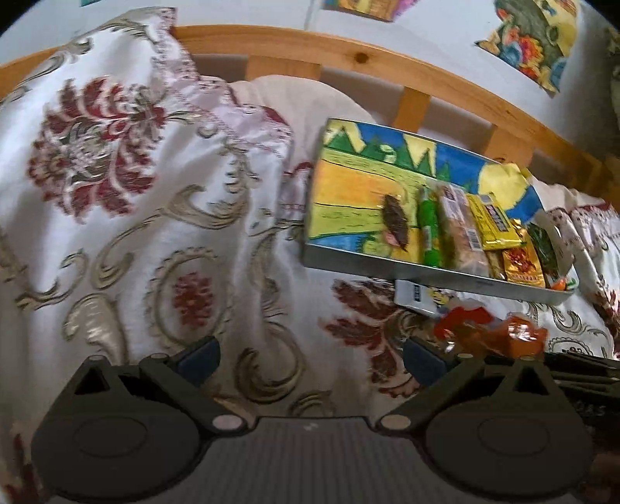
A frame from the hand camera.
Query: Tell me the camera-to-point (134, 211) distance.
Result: It's 20.9 centimeters away.
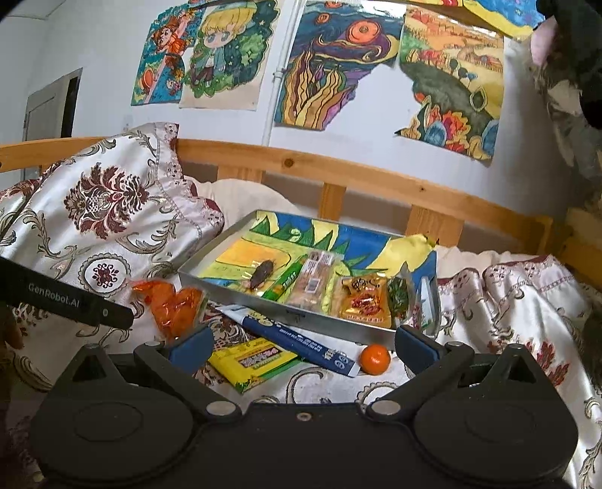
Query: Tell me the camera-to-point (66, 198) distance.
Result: It's 32.9 centimeters away.
